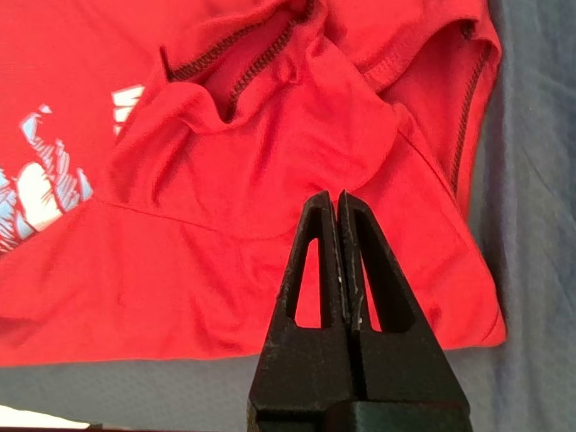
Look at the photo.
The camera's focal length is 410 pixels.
Operator: What depth would a depth sensor at the camera report for the spot at pixel column 151, row 265?
Robot: 10.1 in
Operator: Depth comparison between the spot at pixel column 331, row 117 and the spot at pixel column 24, row 141: which is farther?
Robot: the spot at pixel column 24, row 141
Operator: Find the distance between the spot at pixel column 151, row 265 and the spot at pixel column 331, row 117.
Robot: 5.6 in
Operator: At what distance from the camera does the spot at pixel column 377, row 205 appear?
Robot: 8.6 in
Operator: Please give distance of the spot at pixel column 377, row 205 from the spot at pixel column 111, row 410.
Robot: 9.9 in
Operator: What's the depth of the spot at pixel column 111, row 410 in this frame?
Robot: 12.1 in
